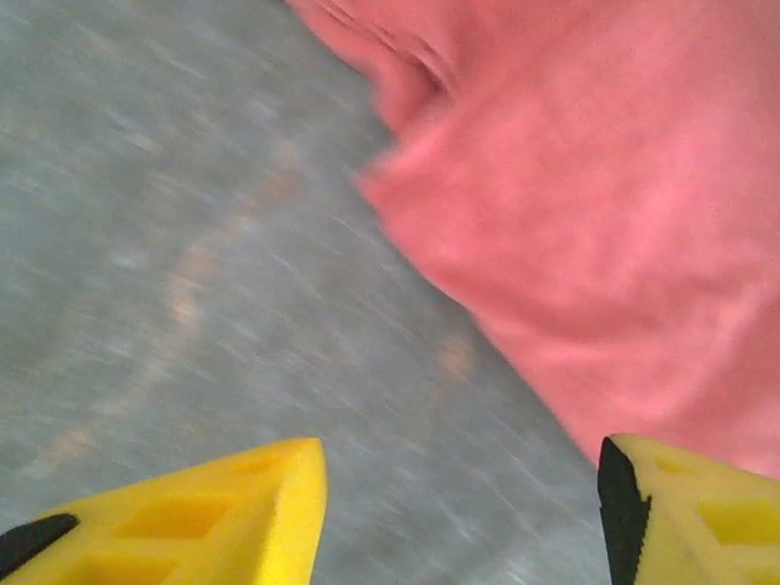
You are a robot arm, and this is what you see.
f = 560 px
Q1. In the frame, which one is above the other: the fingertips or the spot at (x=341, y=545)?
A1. the fingertips

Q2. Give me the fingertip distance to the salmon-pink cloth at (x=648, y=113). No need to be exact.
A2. around 15 centimetres

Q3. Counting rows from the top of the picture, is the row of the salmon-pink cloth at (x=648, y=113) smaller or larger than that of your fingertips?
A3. smaller

